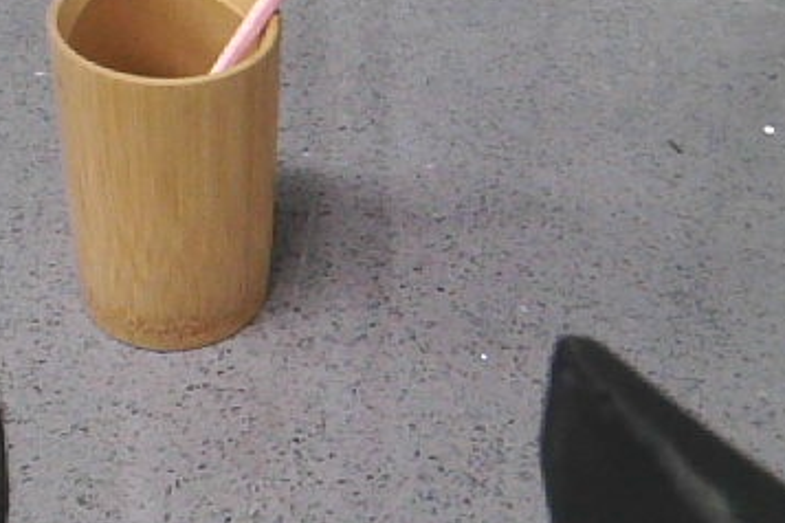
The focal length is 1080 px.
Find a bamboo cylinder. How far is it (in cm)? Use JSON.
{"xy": [168, 143], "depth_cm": 34.7}
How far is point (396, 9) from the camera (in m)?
0.62
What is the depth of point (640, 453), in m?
0.09
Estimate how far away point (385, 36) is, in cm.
60.2
